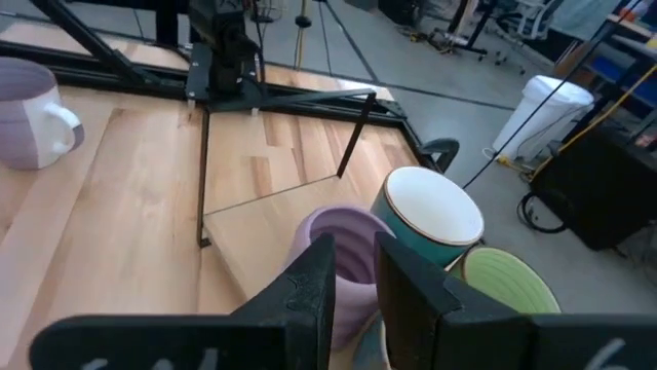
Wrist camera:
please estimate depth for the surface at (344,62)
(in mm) 2996 millimetres
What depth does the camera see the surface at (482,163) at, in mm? 2389 millimetres
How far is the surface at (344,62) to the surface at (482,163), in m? 1.487 metres
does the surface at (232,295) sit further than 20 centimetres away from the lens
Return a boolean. true
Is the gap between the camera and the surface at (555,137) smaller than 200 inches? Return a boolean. true
